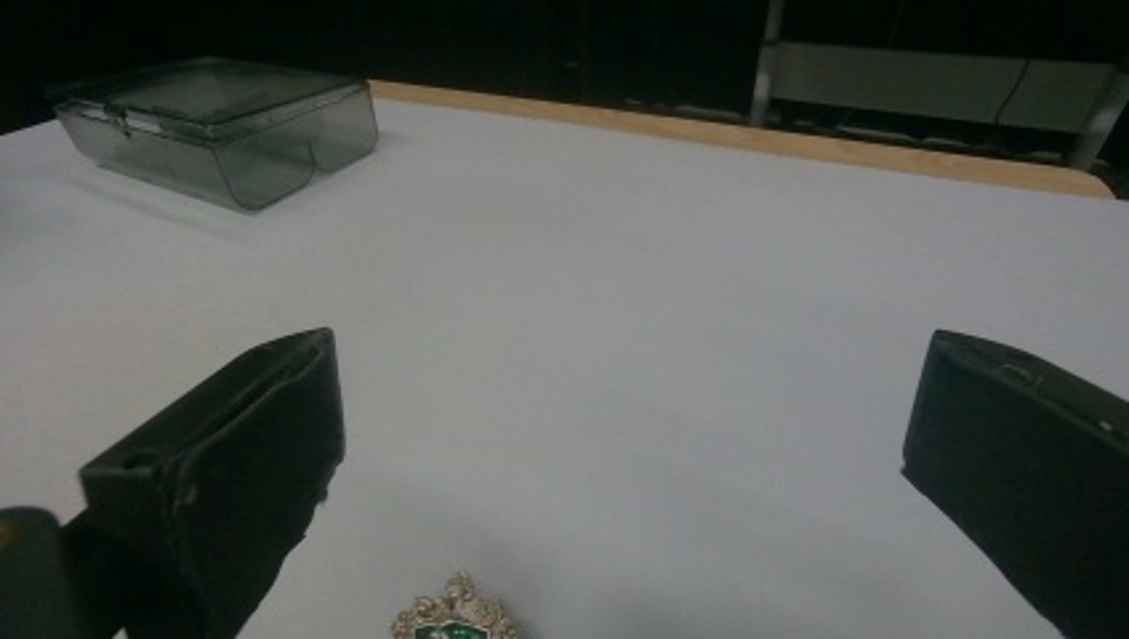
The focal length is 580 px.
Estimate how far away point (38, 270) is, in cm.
31.1
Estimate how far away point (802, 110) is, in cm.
182.9
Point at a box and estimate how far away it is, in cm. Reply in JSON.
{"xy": [217, 126], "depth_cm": 32.4}
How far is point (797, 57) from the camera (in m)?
1.553
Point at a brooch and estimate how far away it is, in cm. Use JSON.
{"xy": [464, 613], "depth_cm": 15.7}
